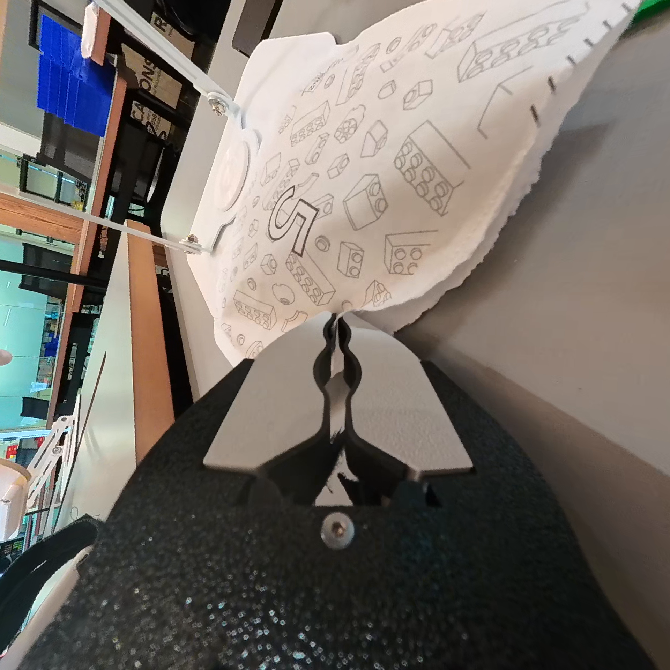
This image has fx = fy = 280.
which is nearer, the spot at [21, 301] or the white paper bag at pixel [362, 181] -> the white paper bag at pixel [362, 181]
